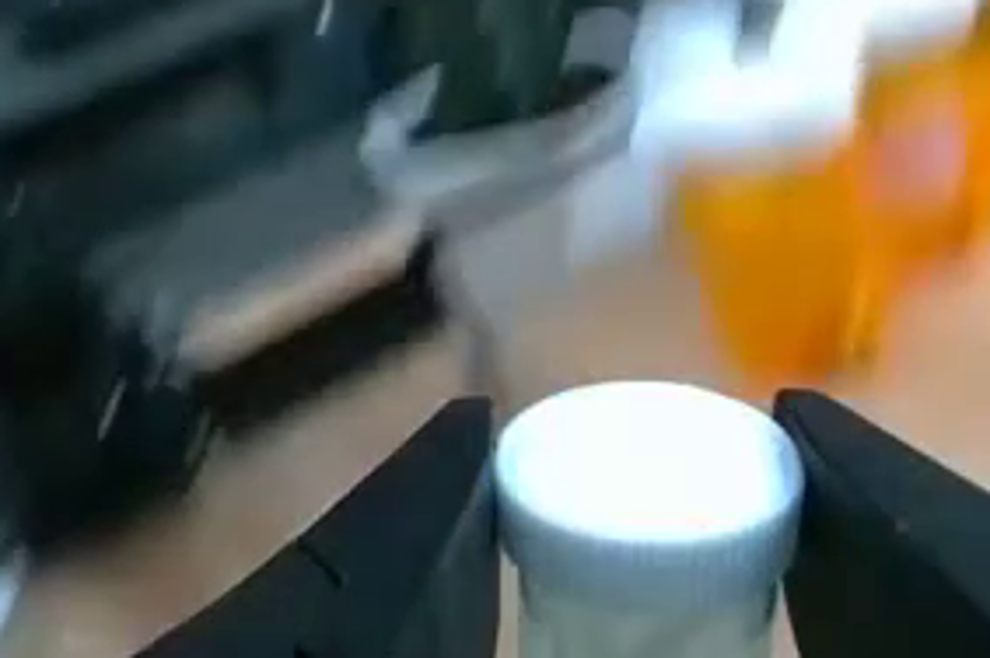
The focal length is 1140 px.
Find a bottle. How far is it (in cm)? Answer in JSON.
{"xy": [645, 470], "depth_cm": 9.7}
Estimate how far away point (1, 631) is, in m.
0.435
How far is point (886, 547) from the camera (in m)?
0.076
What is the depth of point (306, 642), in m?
0.061
